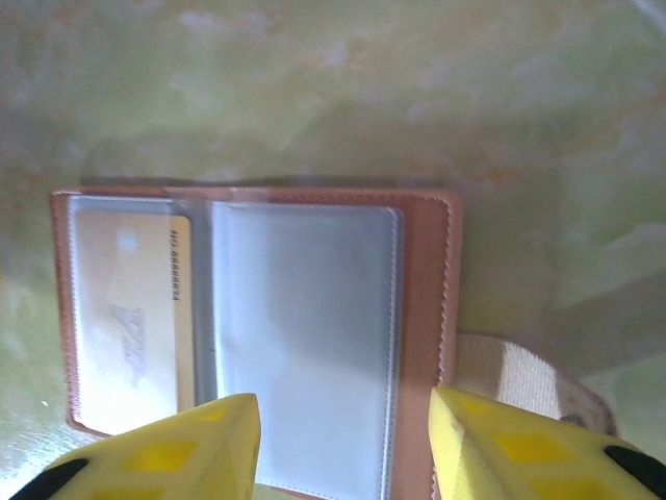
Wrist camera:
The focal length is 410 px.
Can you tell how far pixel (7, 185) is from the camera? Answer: Approx. 17.9 centimetres.
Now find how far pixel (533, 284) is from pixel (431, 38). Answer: Approx. 7.4 centimetres.
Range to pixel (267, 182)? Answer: Approx. 13.5 centimetres.
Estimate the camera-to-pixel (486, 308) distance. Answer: Approx. 11.6 centimetres.
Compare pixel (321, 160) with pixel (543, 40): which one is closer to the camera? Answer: Pixel (543, 40).
